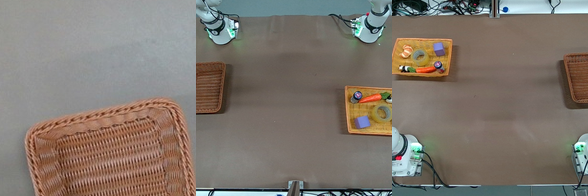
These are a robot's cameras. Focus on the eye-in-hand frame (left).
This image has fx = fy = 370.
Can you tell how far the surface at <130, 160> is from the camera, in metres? 0.609m
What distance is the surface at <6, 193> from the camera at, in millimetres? 628mm
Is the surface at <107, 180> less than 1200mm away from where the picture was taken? yes
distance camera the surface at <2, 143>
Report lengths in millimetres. 626mm
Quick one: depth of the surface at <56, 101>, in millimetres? 617mm
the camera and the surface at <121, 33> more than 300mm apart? yes
